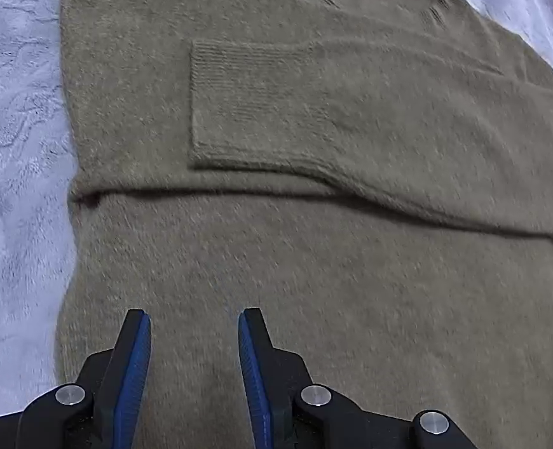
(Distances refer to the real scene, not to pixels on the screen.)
| distance the spot at [223, 127] to the spot at [371, 187] | 9 cm. |
| camera-to-ribbed cuff distance | 21 cm. |
| range to the olive-brown knit sweater at [318, 263] | 20 cm. |
| farther target (the spot at [284, 29], the spot at [16, 307]) | The spot at [284, 29]. |
